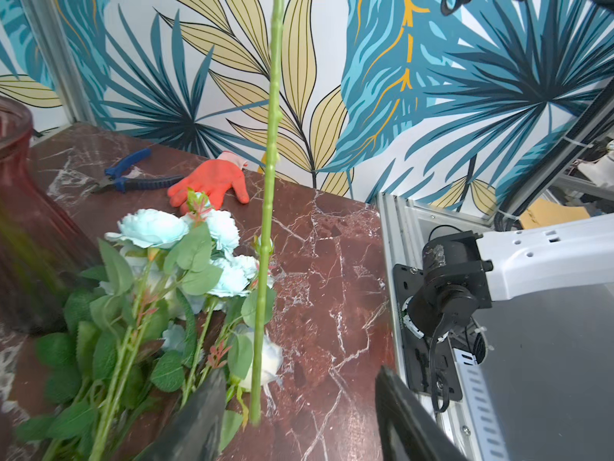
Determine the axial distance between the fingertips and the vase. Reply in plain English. Roughly 13.8 cm ahead of the tips.
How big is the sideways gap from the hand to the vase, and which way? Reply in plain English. Something like 25.1 cm to the left.
